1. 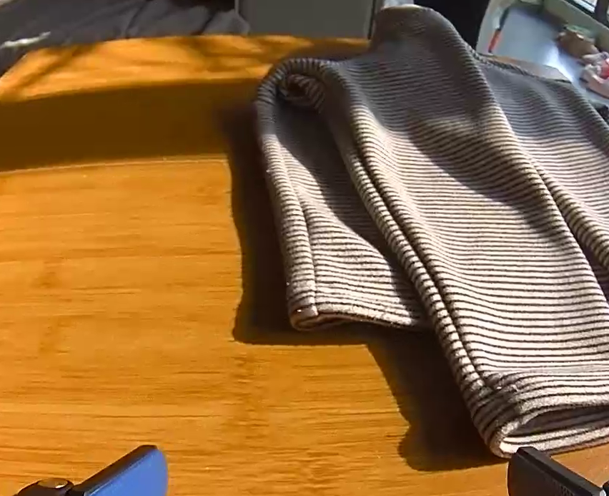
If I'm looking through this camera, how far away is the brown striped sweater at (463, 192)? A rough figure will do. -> 288 millimetres.
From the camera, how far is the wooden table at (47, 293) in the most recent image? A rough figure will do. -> The camera is 227 millimetres from the wooden table at (47, 293) in the most recent image.
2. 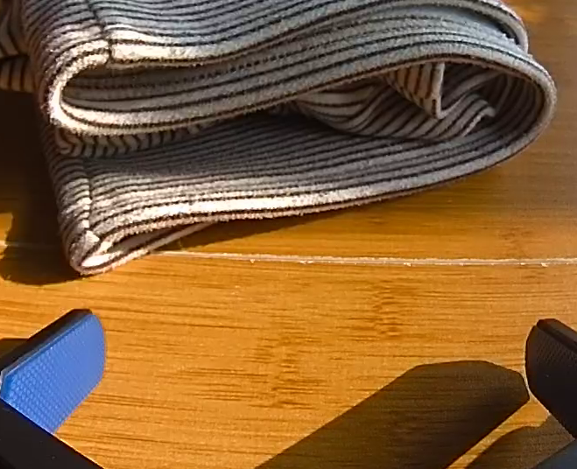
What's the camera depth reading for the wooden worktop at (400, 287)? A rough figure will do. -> It's about 174 millimetres away.
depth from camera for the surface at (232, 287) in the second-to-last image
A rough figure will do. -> 237 millimetres, roughly.
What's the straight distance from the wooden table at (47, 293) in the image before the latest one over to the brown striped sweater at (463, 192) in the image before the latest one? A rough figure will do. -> Roughly 221 millimetres in a straight line.
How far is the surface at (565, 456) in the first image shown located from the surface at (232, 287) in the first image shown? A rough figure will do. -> Around 157 millimetres, point to point.
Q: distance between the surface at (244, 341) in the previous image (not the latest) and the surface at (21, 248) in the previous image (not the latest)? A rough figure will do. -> Just about 134 millimetres.
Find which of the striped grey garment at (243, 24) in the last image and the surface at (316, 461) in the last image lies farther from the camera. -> The striped grey garment at (243, 24) in the last image lies farther out.
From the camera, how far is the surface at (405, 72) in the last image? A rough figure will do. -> About 179 millimetres from the camera.
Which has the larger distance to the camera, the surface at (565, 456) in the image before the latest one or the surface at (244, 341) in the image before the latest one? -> The surface at (244, 341) in the image before the latest one is more distant.
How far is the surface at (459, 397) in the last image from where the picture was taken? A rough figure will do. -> 150 millimetres, roughly.
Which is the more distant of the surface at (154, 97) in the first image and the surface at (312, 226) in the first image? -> the surface at (154, 97) in the first image
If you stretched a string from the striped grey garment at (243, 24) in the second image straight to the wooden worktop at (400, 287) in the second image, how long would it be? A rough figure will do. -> About 81 millimetres, straight-line.
